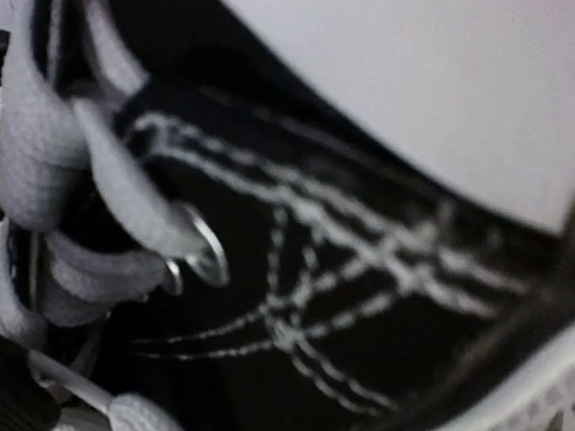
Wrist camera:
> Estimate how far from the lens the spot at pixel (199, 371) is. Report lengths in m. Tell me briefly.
The camera is separated from the spot at pixel (199, 371) by 0.077 m.
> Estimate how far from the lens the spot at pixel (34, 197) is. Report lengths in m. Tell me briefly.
The camera is separated from the spot at pixel (34, 197) by 0.064 m.
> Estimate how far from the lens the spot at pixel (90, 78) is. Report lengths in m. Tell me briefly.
The camera is separated from the spot at pixel (90, 78) by 0.063 m.
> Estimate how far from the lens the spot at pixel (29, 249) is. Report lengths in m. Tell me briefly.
The camera is separated from the spot at pixel (29, 249) by 0.069 m.
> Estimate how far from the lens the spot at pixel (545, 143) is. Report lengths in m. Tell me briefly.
The camera is separated from the spot at pixel (545, 143) by 0.046 m.
